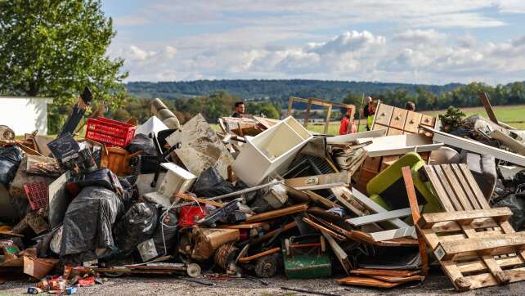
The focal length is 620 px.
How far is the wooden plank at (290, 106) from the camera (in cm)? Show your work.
Opposite edges: (292, 96), (288, 116)
Physical span ~ 39.7 cm
Span in the image = sqrt((292 - 288)**2 + (116 - 96)**2) = 20 px
Distance = focal length * physical span / span in the image = 620 * 39.7 / 20 = 1230.7 cm
